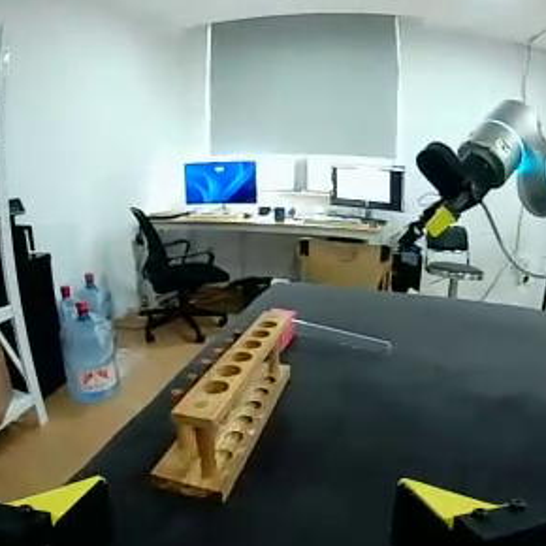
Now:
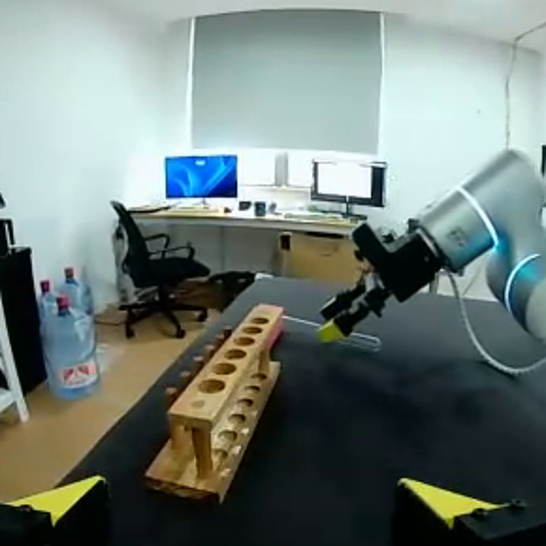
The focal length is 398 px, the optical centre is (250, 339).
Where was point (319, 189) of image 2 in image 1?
[338, 194]
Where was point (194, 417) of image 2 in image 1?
[196, 416]
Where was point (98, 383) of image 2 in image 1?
[118, 387]
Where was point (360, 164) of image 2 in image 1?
[379, 169]
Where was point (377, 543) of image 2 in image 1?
[376, 544]
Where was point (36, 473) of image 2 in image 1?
[52, 475]
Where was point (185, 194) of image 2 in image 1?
[205, 200]
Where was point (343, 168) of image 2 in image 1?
[362, 173]
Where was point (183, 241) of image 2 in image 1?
[203, 247]
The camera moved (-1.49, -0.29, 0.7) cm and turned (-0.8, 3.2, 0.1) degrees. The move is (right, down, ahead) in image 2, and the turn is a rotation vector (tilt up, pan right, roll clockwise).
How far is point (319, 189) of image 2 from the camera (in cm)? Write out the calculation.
In image 1: (338, 194)
Lens distortion: too large to triangulate
Estimated depth ≈ 266.0 cm
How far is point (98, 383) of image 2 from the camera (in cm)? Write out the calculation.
In image 1: (118, 387)
Lens distortion: too large to triangulate
Estimated depth ≈ 189.6 cm
